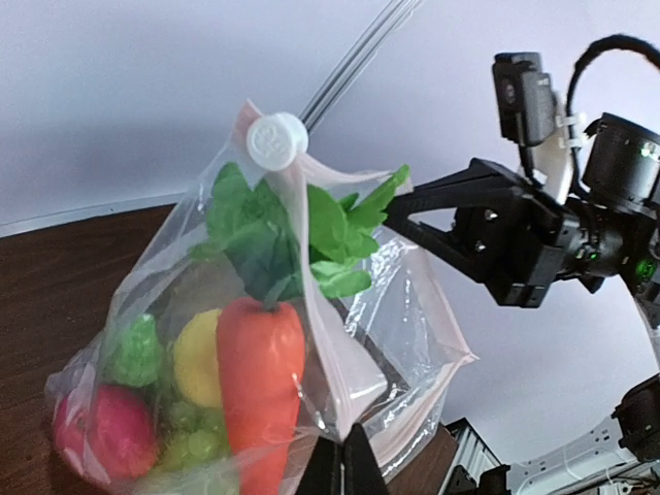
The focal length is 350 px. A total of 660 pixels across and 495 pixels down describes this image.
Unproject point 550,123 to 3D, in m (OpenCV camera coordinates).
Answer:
(0.120, -0.077, 0.162)

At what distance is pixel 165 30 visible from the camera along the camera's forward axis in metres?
0.328

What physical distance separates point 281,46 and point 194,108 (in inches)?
6.76

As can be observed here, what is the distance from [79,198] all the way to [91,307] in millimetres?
185

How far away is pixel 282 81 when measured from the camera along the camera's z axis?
56.1cm

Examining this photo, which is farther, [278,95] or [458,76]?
[278,95]

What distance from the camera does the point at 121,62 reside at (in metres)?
0.319

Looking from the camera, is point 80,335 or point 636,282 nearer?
point 636,282

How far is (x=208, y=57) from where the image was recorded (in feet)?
1.352

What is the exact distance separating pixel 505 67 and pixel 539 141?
0.047m

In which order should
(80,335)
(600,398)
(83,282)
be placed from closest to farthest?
(80,335)
(83,282)
(600,398)

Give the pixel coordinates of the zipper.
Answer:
(276,138)

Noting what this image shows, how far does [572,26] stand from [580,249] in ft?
1.635

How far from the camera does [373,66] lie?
1.999ft

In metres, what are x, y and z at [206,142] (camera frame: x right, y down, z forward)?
(-0.232, -0.204, 0.559)

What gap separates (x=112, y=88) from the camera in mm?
338

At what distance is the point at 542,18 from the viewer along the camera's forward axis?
427 millimetres

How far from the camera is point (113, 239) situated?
1.466 ft
